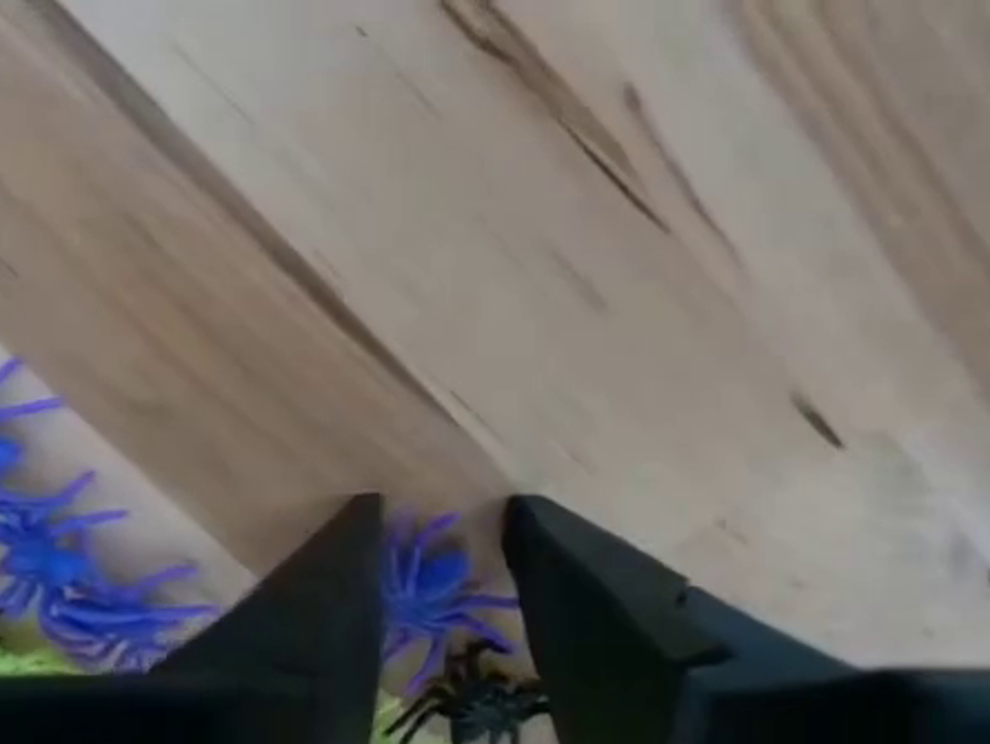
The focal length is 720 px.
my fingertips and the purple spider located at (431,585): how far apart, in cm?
About 1.1 cm.

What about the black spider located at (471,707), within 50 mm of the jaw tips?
Yep.

